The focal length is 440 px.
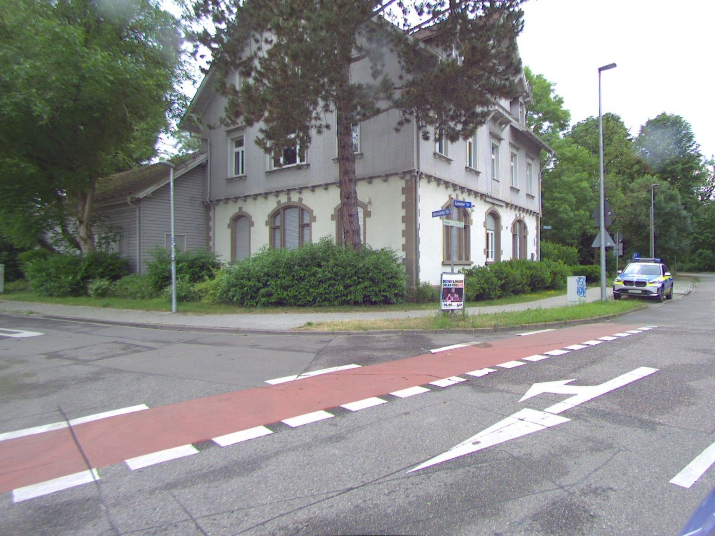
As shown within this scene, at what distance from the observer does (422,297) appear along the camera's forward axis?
1502 cm

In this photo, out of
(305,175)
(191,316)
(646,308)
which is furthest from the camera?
(305,175)

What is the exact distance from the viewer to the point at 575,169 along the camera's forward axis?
38253 mm

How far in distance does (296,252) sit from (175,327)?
4122 millimetres

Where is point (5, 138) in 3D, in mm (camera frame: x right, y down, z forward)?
(-13983, -4976, 18193)

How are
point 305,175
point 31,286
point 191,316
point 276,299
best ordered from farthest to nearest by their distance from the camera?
point 31,286
point 305,175
point 276,299
point 191,316

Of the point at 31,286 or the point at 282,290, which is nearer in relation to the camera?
the point at 282,290

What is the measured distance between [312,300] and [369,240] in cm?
458

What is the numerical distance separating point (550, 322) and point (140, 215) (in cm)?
1903

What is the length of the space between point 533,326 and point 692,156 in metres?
57.6

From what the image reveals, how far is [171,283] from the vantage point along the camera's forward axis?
17693 mm

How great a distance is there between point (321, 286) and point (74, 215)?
15550mm

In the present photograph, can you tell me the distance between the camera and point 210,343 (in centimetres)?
926

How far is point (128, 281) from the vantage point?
19.0m

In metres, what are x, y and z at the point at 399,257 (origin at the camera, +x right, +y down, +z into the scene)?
(1.61, -0.41, 16.73)

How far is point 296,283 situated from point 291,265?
573 millimetres

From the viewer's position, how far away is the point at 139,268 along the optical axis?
21.8 meters

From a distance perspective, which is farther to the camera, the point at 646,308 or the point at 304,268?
the point at 646,308

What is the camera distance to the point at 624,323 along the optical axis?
1102 centimetres

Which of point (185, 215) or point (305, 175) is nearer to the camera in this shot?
point (305, 175)

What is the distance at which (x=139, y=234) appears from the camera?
2175 centimetres

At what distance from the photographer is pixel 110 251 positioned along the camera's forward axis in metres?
21.8

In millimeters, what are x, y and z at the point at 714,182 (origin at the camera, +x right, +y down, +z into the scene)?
(47965, -10975, 57433)
